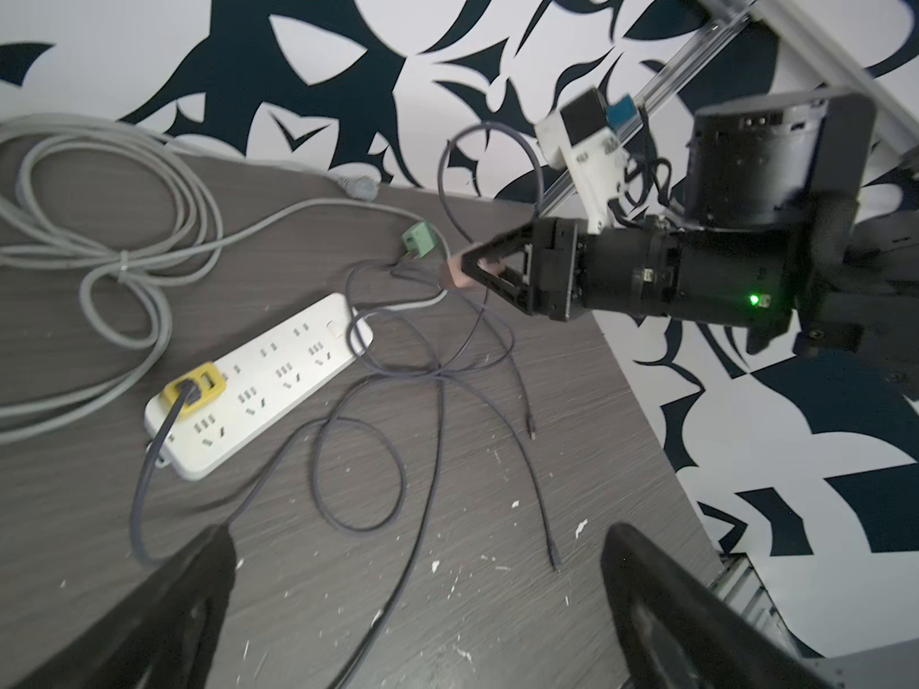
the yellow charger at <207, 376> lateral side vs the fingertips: Left.
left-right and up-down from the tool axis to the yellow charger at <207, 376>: Left 16.3 centimeters, down 8.1 centimeters.
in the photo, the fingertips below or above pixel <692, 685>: Above.
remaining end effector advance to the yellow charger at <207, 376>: 19.8 centimeters.
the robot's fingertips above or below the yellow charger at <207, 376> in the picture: Below.
